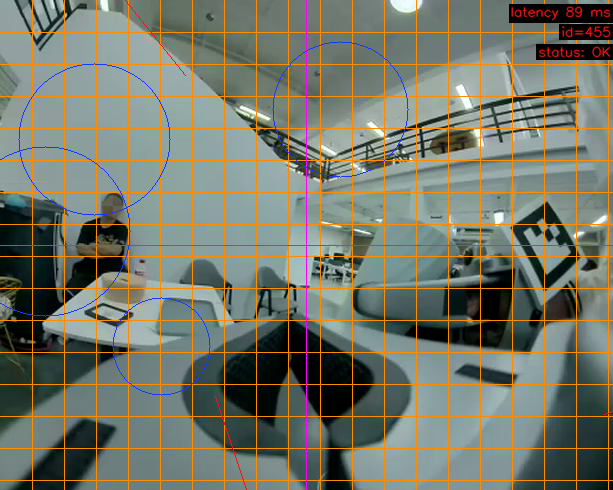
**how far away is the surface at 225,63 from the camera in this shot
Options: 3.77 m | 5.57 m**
3.77 m

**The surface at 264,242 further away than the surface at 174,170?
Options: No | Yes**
Yes

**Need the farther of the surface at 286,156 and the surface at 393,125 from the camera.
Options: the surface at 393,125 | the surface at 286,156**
the surface at 393,125

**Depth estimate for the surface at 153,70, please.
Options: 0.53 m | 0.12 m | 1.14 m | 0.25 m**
1.14 m

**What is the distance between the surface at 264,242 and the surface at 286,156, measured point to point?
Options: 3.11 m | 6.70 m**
3.11 m

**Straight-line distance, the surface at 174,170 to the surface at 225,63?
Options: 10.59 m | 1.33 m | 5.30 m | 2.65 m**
5.30 m

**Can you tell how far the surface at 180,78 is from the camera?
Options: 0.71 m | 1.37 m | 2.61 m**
1.37 m

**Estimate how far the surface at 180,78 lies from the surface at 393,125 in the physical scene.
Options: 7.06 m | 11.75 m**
7.06 m

